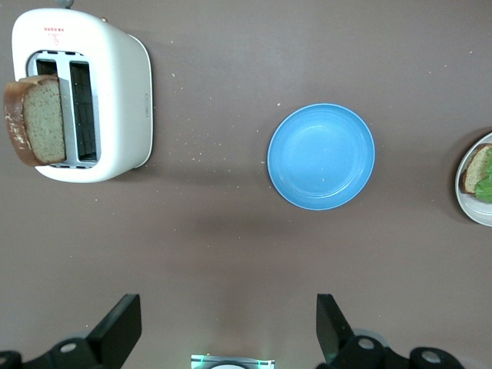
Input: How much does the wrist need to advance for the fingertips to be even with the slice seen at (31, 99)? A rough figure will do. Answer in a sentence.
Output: Projected onto the approach axis, the distance from the fingertips to the slice seen at (31, 99) comes to 184 mm.
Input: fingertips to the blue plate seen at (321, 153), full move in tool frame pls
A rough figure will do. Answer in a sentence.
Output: For the jaws to reach the blue plate seen at (321, 153), they need to travel 147 mm to the right, 92 mm up and 406 mm forward.
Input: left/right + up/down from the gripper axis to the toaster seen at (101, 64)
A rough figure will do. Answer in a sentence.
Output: To center the toaster seen at (101, 64) on the tool axis, the gripper moves 177 mm to the left and 199 mm up.
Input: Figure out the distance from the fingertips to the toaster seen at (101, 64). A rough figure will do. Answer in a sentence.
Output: The toaster seen at (101, 64) is located 352 mm from the end effector's fingertips.
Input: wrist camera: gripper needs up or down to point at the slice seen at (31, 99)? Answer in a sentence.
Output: Seen from the hand camera, aiming at the slice seen at (31, 99) calls for a shift up.
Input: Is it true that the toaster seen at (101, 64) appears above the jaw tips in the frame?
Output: Yes.
